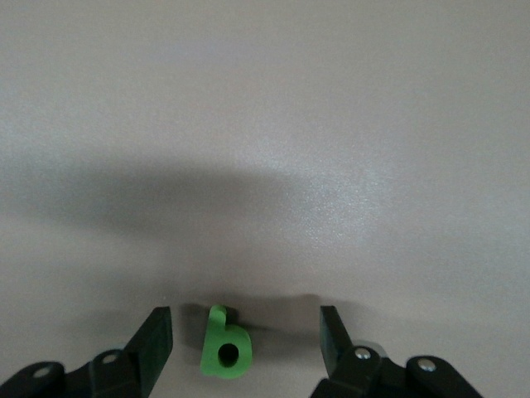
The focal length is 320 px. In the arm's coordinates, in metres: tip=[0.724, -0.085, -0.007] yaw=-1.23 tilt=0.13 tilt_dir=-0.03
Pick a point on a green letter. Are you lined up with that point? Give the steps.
Green letter: at (225, 352)
Spot straight below the gripper: (245, 317)
Offset right in the picture ≈ -0.010 m
Offset up in the picture ≈ -0.016 m
Picture right, in the arm's axes = (cos(yaw), sin(yaw)) = (cos(-1.23), sin(-1.23)) = (0.334, -0.942)
Picture up, in the arm's axes = (-sin(yaw), cos(yaw)) = (0.942, 0.334)
Move = offset right · picture right + offset up · picture up = -0.010 · (0.334, -0.942) + (-0.016) · (0.942, 0.334) = (-0.018, 0.004) m
Target = tip + move = (0.724, -0.085) + (-0.018, 0.004) = (0.706, -0.081) m
Distance to move = √((-0.018)² + 0.004²) = 0.018 m
Lined up (within 0.02 m)? 0.018 < 0.02, so yes
